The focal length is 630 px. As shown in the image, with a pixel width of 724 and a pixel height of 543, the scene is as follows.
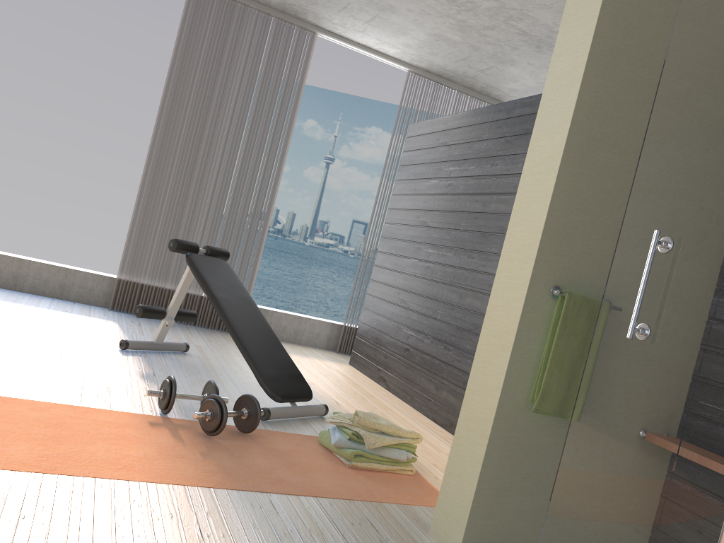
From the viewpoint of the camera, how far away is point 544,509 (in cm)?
226

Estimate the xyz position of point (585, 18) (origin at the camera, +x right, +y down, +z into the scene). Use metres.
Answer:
(0.77, -0.87, 2.16)

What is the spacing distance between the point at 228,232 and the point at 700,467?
4.45 metres

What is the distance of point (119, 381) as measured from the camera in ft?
10.4

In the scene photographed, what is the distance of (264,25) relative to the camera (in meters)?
5.30

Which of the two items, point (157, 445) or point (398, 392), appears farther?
point (398, 392)

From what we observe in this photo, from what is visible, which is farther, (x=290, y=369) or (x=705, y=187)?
(x=290, y=369)

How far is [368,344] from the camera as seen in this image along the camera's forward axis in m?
5.18

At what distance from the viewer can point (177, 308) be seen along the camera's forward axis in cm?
399

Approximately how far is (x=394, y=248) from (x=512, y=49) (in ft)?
5.89

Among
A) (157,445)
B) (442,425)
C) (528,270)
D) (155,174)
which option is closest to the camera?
(528,270)

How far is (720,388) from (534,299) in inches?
29.3

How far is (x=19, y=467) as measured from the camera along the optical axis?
6.42ft

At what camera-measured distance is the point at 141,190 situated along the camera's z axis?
5080 mm

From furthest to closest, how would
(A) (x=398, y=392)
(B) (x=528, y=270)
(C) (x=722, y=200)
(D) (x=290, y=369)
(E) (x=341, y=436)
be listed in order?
(A) (x=398, y=392), (D) (x=290, y=369), (E) (x=341, y=436), (B) (x=528, y=270), (C) (x=722, y=200)

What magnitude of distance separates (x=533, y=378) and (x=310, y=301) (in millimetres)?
33193

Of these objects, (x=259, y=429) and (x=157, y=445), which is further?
(x=259, y=429)

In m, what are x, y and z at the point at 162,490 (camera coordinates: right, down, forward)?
(-0.66, 0.72, 2.06)

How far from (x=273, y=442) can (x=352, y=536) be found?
84cm

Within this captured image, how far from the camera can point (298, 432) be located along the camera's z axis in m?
3.08

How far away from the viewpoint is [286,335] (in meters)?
5.76

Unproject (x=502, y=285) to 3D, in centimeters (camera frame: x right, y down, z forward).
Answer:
(50, 5, 225)

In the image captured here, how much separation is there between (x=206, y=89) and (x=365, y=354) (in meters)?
2.56
